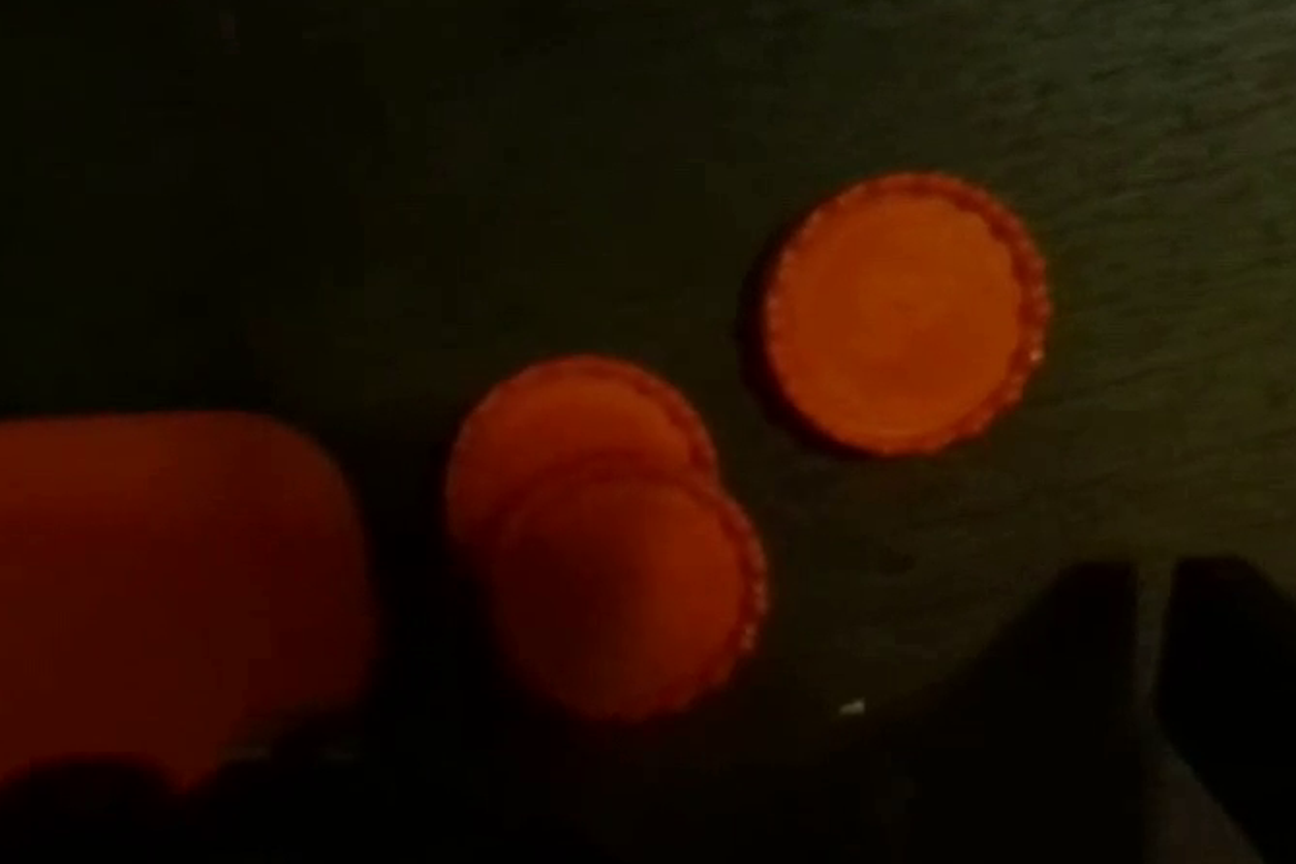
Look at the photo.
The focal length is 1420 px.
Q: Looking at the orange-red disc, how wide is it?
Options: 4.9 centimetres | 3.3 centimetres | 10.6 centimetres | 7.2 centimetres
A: 3.3 centimetres
